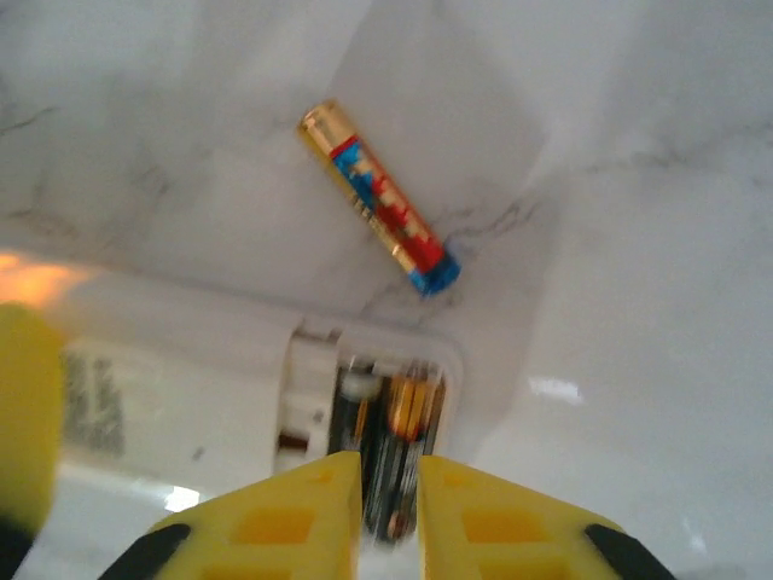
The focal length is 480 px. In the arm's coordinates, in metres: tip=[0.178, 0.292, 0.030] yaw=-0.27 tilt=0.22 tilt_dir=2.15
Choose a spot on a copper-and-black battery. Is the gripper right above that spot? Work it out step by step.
Copper-and-black battery: pixel (414, 399)
Where the gripper would land: (396, 450)
Offset right in the picture ≈ 0.004 m
Offset up in the picture ≈ 0.012 m
Picture right, in the arm's axes = (cos(yaw), sin(yaw)) = (cos(-0.27), sin(-0.27)) = (0.964, -0.267)
Picture up, in the arm's axes = (-sin(yaw), cos(yaw)) = (0.267, 0.964)
Move = offset right × picture right + offset up × picture up = 0.004 × (0.964, -0.267) + 0.012 × (0.267, 0.964) = (0.007, 0.011) m
Target = tip + move = (0.178, 0.292) + (0.007, 0.011) = (0.185, 0.303) m
Distance to move = √(0.007² + 0.011²) = 0.013 m
Lined up (within 0.02 m)? 0.013 < 0.02, so yes
